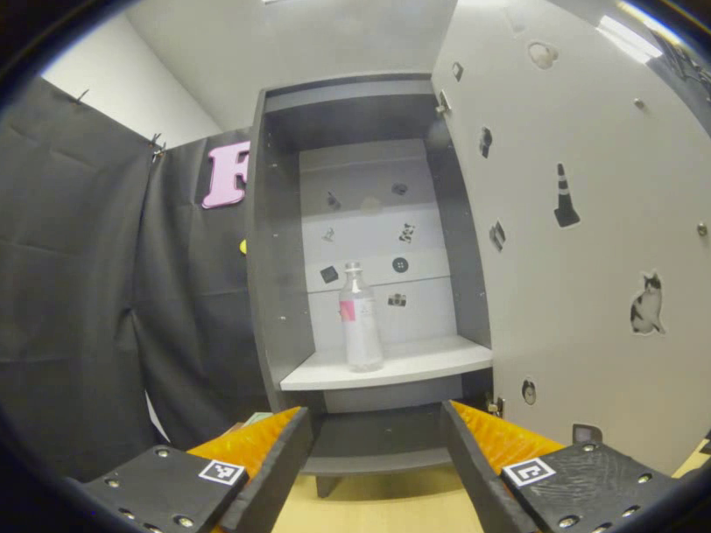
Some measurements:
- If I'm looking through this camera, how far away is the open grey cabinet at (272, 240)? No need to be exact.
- Approximately 51 centimetres.
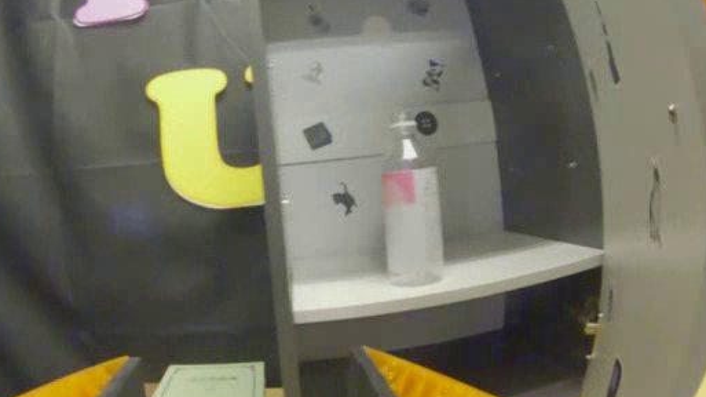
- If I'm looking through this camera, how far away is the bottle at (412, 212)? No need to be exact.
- Approximately 48 centimetres.
